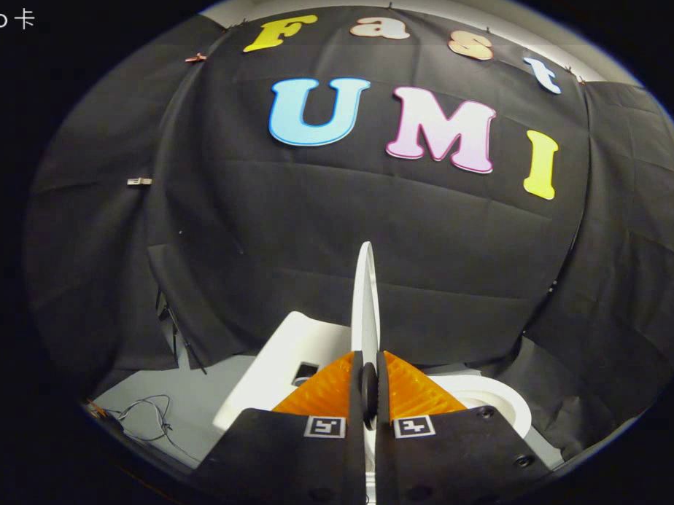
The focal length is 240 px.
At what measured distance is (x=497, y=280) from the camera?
75.0 cm

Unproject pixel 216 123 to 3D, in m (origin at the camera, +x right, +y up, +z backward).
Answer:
(-0.503, 0.571, -0.689)

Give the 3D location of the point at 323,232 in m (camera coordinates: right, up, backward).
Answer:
(-0.046, 0.076, -0.791)

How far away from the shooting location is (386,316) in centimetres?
88.1

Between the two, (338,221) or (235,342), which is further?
(235,342)

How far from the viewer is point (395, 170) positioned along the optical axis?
689 mm

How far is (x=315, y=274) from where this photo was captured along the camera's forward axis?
33.40 inches

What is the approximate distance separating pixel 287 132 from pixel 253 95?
0.902 feet

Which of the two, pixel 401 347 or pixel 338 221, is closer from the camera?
pixel 338 221

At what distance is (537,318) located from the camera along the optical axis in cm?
79.0

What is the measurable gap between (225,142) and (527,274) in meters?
1.328

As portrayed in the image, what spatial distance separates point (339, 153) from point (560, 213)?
35.65 inches

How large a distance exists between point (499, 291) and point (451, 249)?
317 millimetres

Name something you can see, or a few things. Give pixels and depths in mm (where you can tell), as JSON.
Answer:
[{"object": "toilet lid", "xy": [365, 300]}, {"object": "white tank", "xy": [277, 355]}, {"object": "black cloth wall", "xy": [336, 226], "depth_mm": 779}]

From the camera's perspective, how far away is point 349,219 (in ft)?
2.508

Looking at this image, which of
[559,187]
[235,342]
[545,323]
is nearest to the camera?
[559,187]

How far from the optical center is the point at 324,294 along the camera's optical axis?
872 mm

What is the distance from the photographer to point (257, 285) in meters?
0.897
